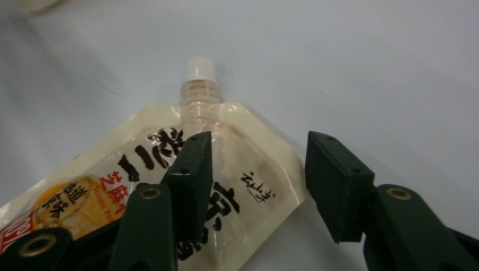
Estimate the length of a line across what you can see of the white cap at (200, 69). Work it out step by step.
Actual size ≈ 1.7 cm
Endpoints: (186, 68), (214, 70)
Size in the image = √((214 − 186)² + (70 − 68)²) = 28 px
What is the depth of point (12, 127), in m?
0.145
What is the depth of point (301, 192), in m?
0.101
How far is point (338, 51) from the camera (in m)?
0.146
